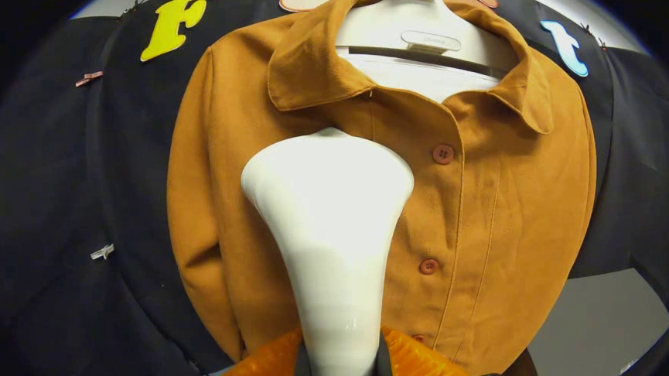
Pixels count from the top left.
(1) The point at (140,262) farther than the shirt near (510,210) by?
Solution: 0.508 m
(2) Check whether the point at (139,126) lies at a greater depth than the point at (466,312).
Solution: yes
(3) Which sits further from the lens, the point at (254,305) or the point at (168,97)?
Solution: the point at (168,97)
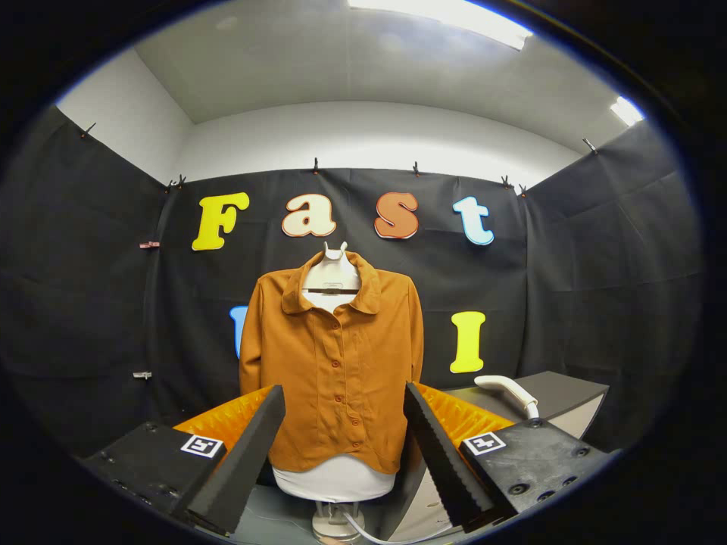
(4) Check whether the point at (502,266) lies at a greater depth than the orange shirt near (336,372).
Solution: yes
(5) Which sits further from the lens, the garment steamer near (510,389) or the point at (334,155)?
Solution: the point at (334,155)
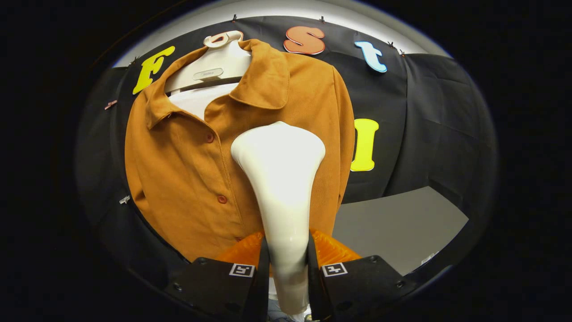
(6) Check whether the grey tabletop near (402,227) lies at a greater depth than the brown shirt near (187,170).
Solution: yes
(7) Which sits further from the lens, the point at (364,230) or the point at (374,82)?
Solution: the point at (374,82)
